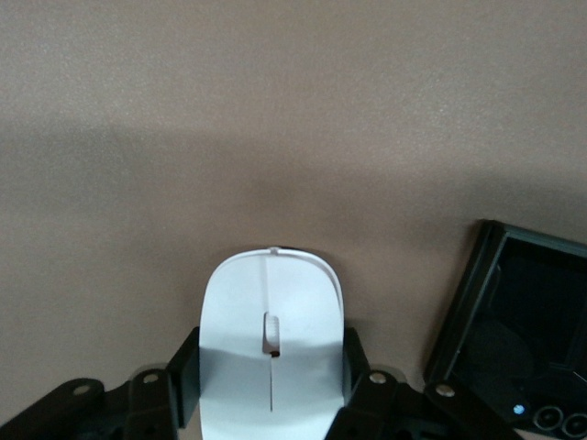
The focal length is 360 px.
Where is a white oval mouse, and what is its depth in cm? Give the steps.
Location: (271, 324)
Opposite edges: (199, 343), (342, 343)
Apparent size = 342 − 199 = 143 px
True size ≈ 5.4 cm
Depth = focal length × true size ÷ apparent size = 360 × 5.4 ÷ 143 = 13.6 cm
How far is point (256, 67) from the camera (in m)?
0.131
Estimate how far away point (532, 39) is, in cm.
13.1
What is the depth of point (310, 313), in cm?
13.2
